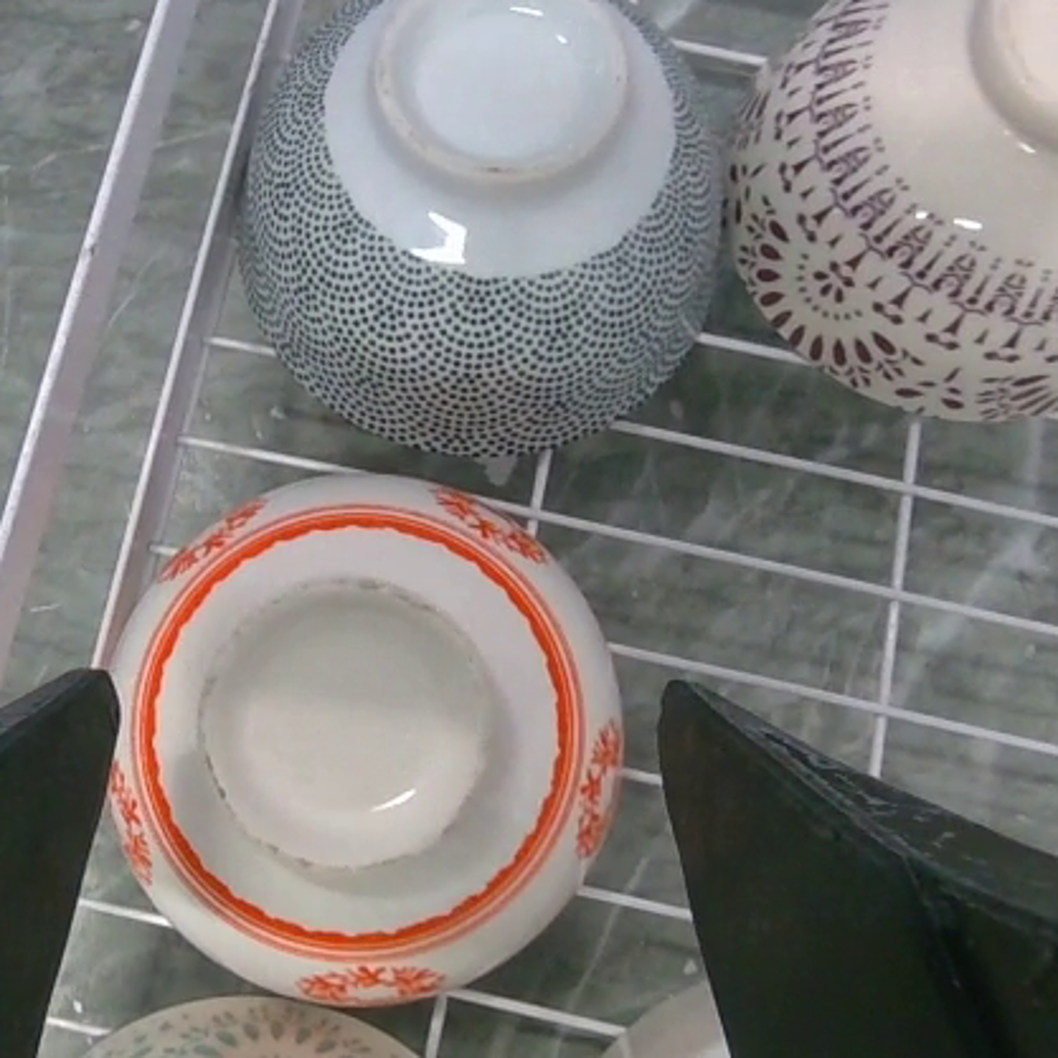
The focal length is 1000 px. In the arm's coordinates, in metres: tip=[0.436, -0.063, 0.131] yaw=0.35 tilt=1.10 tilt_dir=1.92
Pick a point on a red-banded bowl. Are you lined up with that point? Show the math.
Red-banded bowl: at (364, 704)
Spot straight below the gripper: (402, 711)
Error right in the picture ≈ -0.007 m
Error up in the picture ≈ 0.001 m
Picture right, in the arm's axes = (cos(yaw), sin(yaw)) = (cos(0.35), sin(0.35)) = (0.939, 0.343)
Picture up, in the arm's axes = (-sin(yaw), cos(yaw)) = (-0.343, 0.939)
Move = error right · picture right + error up · picture up = -0.007 · (0.939, 0.343) + 0.001 · (-0.343, 0.939) = (-0.007, -0.001) m
Goal = tip + move = (0.436, -0.063) + (-0.007, -0.001) = (0.429, -0.064) m
Length of the move = √((-0.007)² + (-0.001)²) = 0.007 m
Lined up (within 0.02 m)? 0.007 < 0.02, so yes
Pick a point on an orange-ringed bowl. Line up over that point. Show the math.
Orange-ringed bowl: at (348, 757)
Spot straight below the gripper: (402, 711)
Error right in the picture ≈ -0.009 m
Error up in the picture ≈ -0.007 m
Picture right, in the arm's axes = (cos(yaw), sin(yaw)) = (cos(0.35), sin(0.35)) = (0.939, 0.343)
Picture up, in the arm's axes = (-sin(yaw), cos(yaw)) = (-0.343, 0.939)
Move = error right · picture right + error up · picture up = -0.009 · (0.939, 0.343) + (-0.007) · (-0.343, 0.939) = (-0.006, -0.010) m
Goal = tip + move = (0.436, -0.063) + (-0.006, -0.010) = (0.430, -0.073) m
Length of the move = √((-0.006)² + (-0.010)²) = 0.012 m
Lined up to begin with (within 0.02 m)? 0.012 < 0.02, so yes
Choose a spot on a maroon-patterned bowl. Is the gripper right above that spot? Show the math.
Maroon-patterned bowl: at (1005, 176)
Spot straight below the gripper: (402, 711)
Error right in the picture ≈ 0.117 m
Error up in the picture ≈ 0.105 m
Picture right, in the arm's axes = (cos(yaw), sin(yaw)) = (cos(0.35), sin(0.35)) = (0.939, 0.343)
Picture up, in the arm's axes = (-sin(yaw), cos(yaw)) = (-0.343, 0.939)
Move = error right · picture right + error up · picture up = 0.117 · (0.939, 0.343) + 0.105 · (-0.343, 0.939) = (0.074, 0.139) m
Goal = tip + move = (0.436, -0.063) + (0.074, 0.139) = (0.510, 0.076) m
Length of the move = √(0.074² + 0.139²) = 0.157 m
Lined up (within 0.02 m)? 0.157 ≥ 0.02, so no
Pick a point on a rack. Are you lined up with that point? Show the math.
Rack: at (176, 379)
Spot straight below the gripper: (402, 711)
Error right in the picture ≈ -0.053 m
Error up in the picture ≈ 0.080 m
Picture right, in the arm's axes = (cos(yaw), sin(yaw)) = (cos(0.35), sin(0.35)) = (0.939, 0.343)
Picture up, in the arm's axes = (-sin(yaw), cos(yaw)) = (-0.343, 0.939)
Move = error right · picture right + error up · picture up = -0.053 · (0.939, 0.343) + 0.080 · (-0.343, 0.939) = (-0.077, 0.057) m
Goal = tip + move = (0.436, -0.063) + (-0.077, 0.057) = (0.359, -0.006) m
Length of the move = √((-0.077)² + 0.057²) = 0.096 m
Lined up (within 0.02 m)? 0.096 ≥ 0.02, so no
